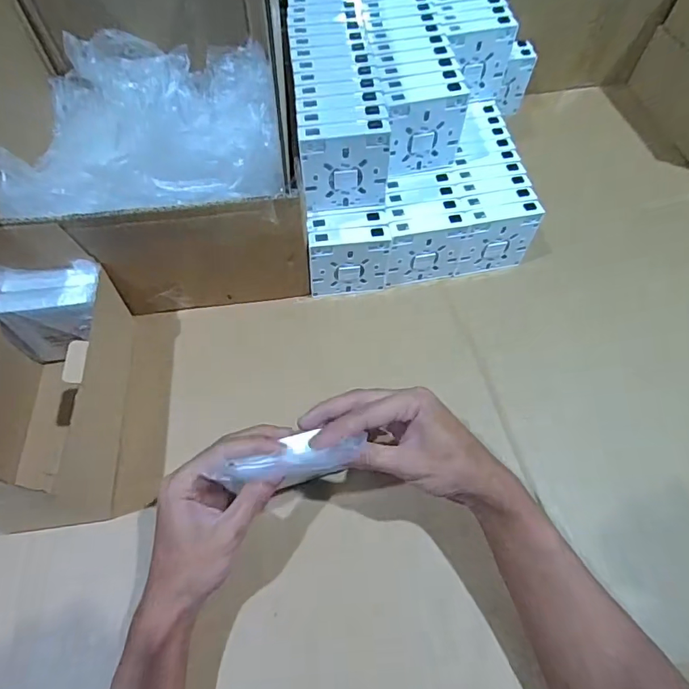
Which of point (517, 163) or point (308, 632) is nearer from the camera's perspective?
point (308, 632)

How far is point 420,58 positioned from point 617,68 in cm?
46.0

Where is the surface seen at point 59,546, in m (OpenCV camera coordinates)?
(-0.248, 0.176, 0.395)

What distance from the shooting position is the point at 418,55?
474 millimetres

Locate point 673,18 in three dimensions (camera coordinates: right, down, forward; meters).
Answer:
(0.472, -0.467, 0.649)

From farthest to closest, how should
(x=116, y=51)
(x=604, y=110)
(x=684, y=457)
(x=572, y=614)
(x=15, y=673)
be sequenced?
(x=604, y=110) > (x=116, y=51) > (x=684, y=457) > (x=15, y=673) > (x=572, y=614)

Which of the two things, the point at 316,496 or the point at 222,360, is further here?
the point at 222,360

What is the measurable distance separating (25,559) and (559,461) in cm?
50.1

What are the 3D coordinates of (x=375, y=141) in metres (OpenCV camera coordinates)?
(0.029, -0.188, 0.420)

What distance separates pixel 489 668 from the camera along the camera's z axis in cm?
35.4

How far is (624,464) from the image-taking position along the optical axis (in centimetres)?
45.7

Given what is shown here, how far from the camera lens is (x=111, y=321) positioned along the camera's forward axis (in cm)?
49.8

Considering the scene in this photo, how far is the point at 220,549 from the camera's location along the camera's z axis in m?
0.315

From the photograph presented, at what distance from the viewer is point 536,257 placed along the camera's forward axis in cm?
58.1

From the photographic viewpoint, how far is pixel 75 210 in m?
0.408

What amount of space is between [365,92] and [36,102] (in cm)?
38.3

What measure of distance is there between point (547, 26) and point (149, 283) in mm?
643

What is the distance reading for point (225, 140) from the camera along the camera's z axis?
52.4 centimetres

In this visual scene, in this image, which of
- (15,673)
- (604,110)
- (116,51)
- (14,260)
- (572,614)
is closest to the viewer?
(572,614)

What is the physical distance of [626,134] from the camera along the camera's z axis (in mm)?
661

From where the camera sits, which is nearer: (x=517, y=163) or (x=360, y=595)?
(x=360, y=595)

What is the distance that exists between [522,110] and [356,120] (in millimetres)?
450

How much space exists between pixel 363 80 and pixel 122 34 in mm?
298
